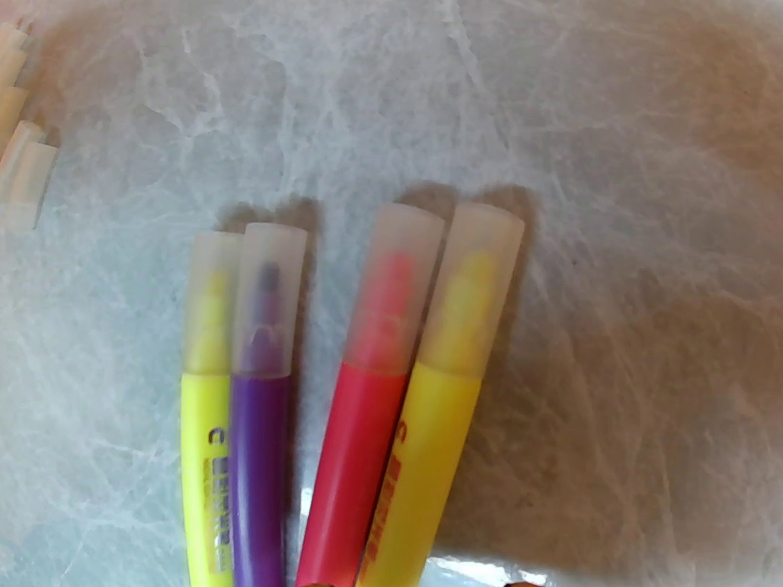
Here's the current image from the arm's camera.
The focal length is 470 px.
Prompt: In a frame centered on the purple pen at (x=271, y=266) with image x pointing right, is the x coordinate of the pen cap at (x=389, y=314) negative or positive?
A) negative
B) positive
Response: B) positive

Prompt: Were this image turned on its side counterclockwise, would the purple pen at (x=271, y=266) be shown below or above the yellow pen at (x=484, y=234)?
A) above
B) below
Response: B) below

